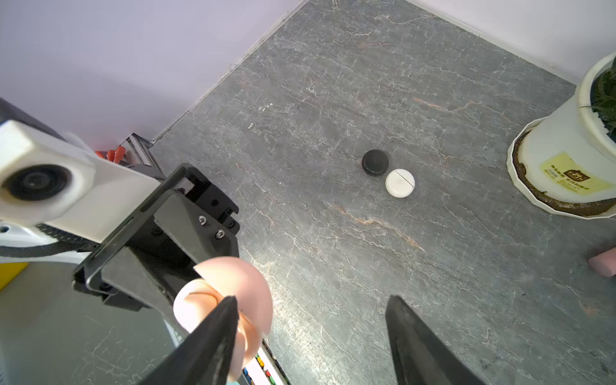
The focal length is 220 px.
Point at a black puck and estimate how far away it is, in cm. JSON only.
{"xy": [375, 163], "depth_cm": 41.0}
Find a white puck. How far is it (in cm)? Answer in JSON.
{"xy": [400, 182], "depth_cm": 38.7}
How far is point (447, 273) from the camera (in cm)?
35.1
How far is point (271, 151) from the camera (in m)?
0.480
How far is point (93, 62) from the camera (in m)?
0.423
